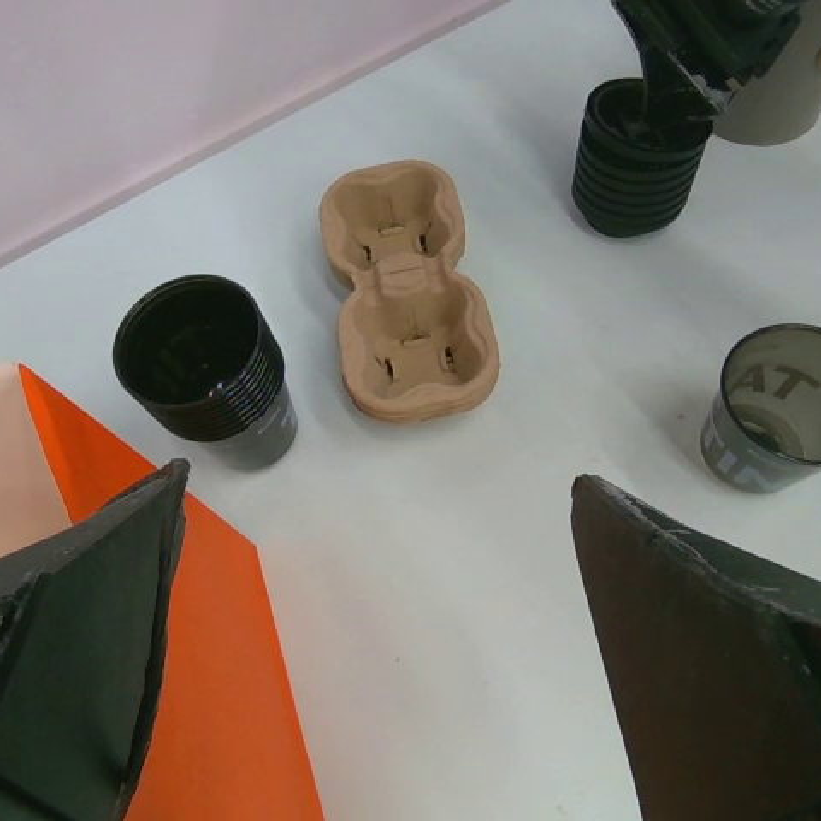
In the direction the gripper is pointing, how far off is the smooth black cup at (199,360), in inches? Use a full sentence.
Ignoring sideways offset, the smooth black cup at (199,360) is ahead of the fingertips along the gripper's axis by 8.9 in.
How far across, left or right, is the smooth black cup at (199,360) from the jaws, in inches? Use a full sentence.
I need to move sideways to line up with the smooth black cup at (199,360), and the move is 4.6 in to the left.
